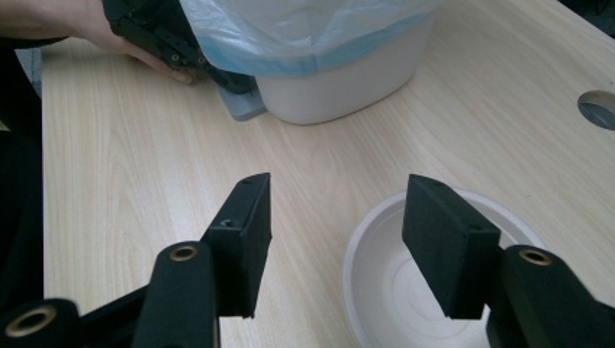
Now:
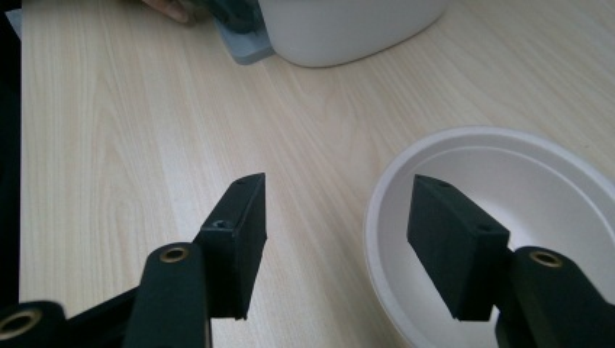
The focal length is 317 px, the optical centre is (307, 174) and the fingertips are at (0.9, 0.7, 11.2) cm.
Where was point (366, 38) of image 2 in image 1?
[345, 102]
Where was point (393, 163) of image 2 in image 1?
[371, 211]
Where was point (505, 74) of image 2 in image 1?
[464, 132]
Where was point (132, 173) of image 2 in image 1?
[143, 220]
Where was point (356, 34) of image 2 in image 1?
[337, 99]
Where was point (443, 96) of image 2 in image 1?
[411, 150]
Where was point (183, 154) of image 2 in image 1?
[188, 203]
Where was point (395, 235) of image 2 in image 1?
[367, 274]
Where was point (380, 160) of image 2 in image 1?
[359, 209]
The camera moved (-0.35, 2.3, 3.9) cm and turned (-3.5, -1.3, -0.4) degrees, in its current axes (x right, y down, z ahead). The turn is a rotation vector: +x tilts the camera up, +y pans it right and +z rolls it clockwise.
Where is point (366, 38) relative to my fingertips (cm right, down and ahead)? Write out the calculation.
Same point in image 1: (345, 102)
Lens distortion: small
Without the rotation = (345, 102) rotated by (3.5, 1.3, 0.4) degrees = (354, 81)
Shift in y = 81 - 38 = 43 px
Pixels from centre = 81 - 174 = -93 px
Depth = (focal length * move down - pixels from centre * move ahead) / shift = (317 * 2.3 - (-93) * 3.9) / 43 = (729.1 - (-362.7)) / 43 = 1091.8 / 43 = 25.4 cm
Right of the camera = (x - centre x) * depth / focal length = (366 - 307) * 25.4 / 317 = 4.7 cm
Down from the camera = (y - centre y) * depth / focal length = (38 - 174) * 25.4 / 317 = -10.9 cm
From the fingertips = (right, down, depth) - fingertips = (4.7, -10.9, 25.4) - (0.9, 0.7, 11.2) = (3.8, -11.6, 14.2) cm
Between the fingers? no
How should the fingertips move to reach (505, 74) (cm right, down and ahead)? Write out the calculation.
Same point in image 1: (464, 132)
Lens distortion: small
Without the rotation = (464, 132) rotated by (3.5, 1.3, 0.4) degrees = (475, 113)
Shift in y = 113 - 74 = 39 px
Pixels from centre = 113 - 174 = -61 px
Depth = (focal length * move down - pixels from centre * move ahead) / shift = (317 * 2.3 - (-61) * 3.9) / 39 = (729.1 - (-237.9)) / 39 = 967 / 39 = 24.8 cm
Right of the camera: about 15.7 cm
Down from the camera: about -7.9 cm
From the fingertips = (right, down, depth) - fingertips = (15.7, -7.9, 24.8) - (0.9, 0.7, 11.2) = (14.8, -8.6, 13.6) cm
Between the fingers? no
